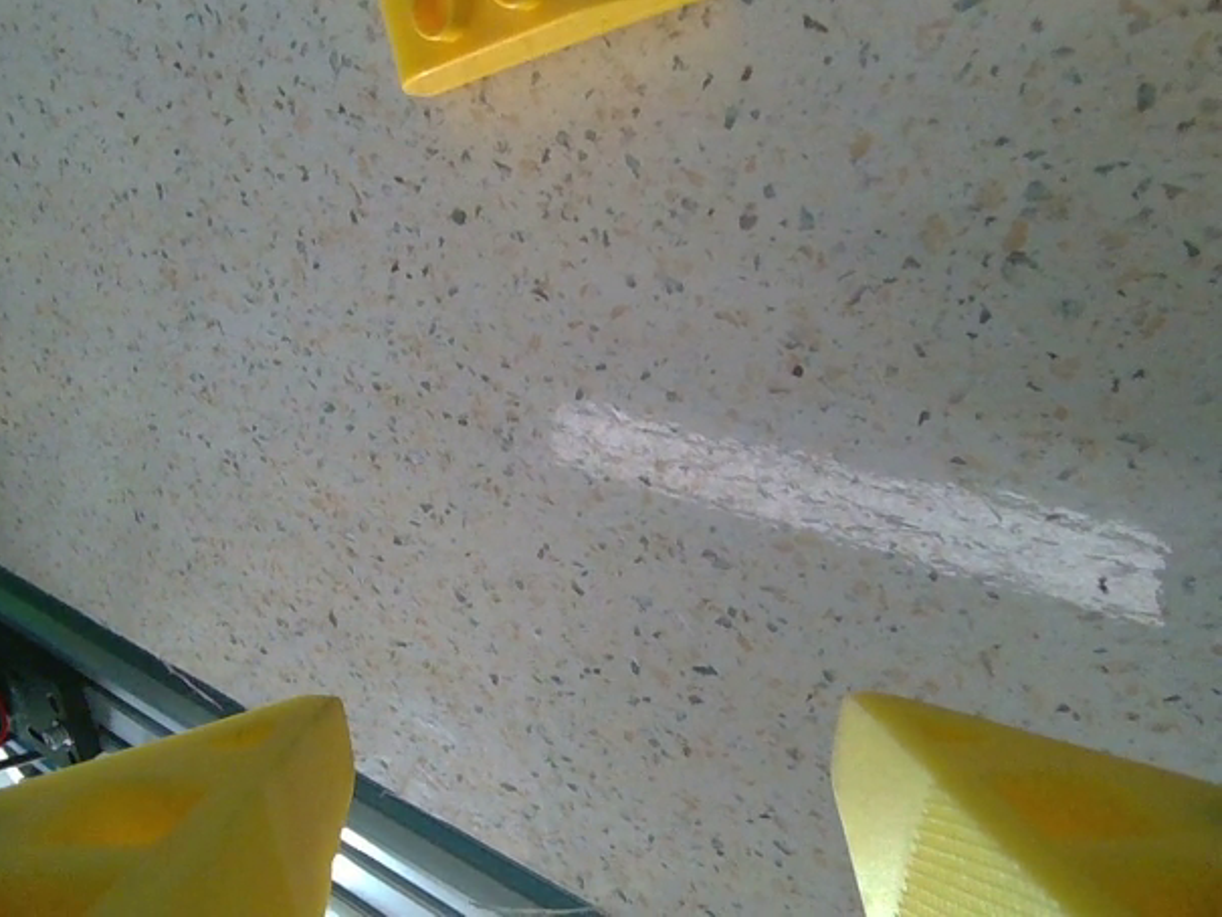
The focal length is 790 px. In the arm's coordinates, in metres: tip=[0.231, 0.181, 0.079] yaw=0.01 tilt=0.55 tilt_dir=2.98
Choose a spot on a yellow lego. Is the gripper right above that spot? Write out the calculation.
Yellow lego: at (469, 13)
Where the gripper would land: (780, 505)
Gap right in the image ≈ -0.050 m
Gap up in the image ≈ 0.085 m
Image right, in the arm's axes = (cos(yaw), sin(yaw)) = (cos(0.01), sin(0.01)) = (1.000, 0.010)
Image up, in the arm's axes = (-sin(yaw), cos(yaw)) = (-0.010, 1.000)
Move = gap right × image right + gap up × image up = -0.050 × (1.000, 0.010) + 0.085 × (-0.010, 1.000) = (-0.051, 0.085) m
New position = tip + move = (0.231, 0.181) + (-0.051, 0.085) = (0.180, 0.266) m
Distance to move = √((-0.051)² + 0.085²) = 0.099 m
Lined up (within 0.02 m)? 0.099 ≥ 0.02, so no
